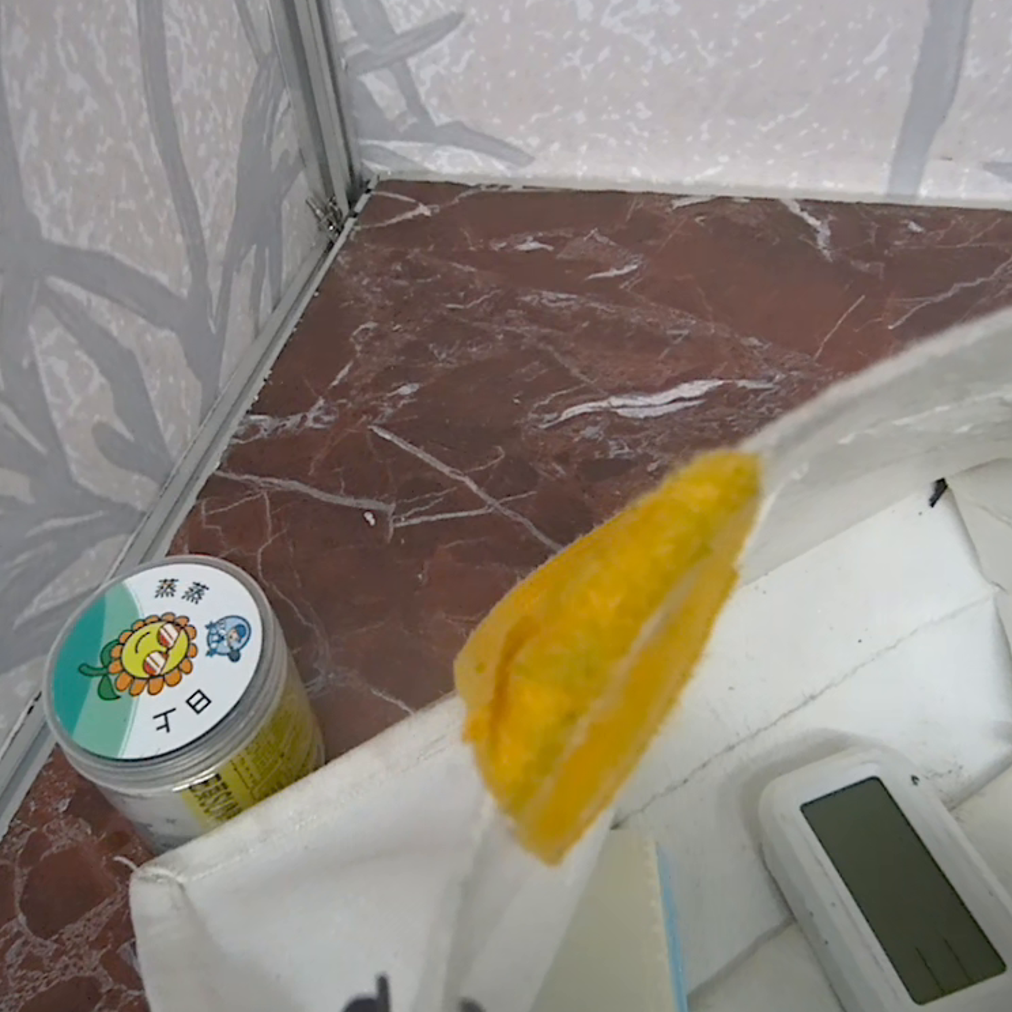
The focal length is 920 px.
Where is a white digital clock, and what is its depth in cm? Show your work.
Pixel: (936, 965)
Edge pixels: (819, 959), (987, 868)
Apparent size = √((987 − 819)² + (959 − 868)²) = 191 px
True size ≈ 5.8 cm
Depth = focal length × true size / apparent size = 920 × 5.8 / 191 = 27.9 cm
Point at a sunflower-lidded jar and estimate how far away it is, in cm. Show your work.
Pixel: (174, 698)
Edge pixels: (66, 755), (283, 640)
Apparent size = √((283 − 66)² + (755 − 640)²) = 246 px
True size ≈ 7.8 cm
Depth = focal length × true size / apparent size = 920 × 7.8 / 246 = 29.2 cm
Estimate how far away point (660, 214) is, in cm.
58.4
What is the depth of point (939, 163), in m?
0.571
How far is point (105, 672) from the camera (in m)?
0.315
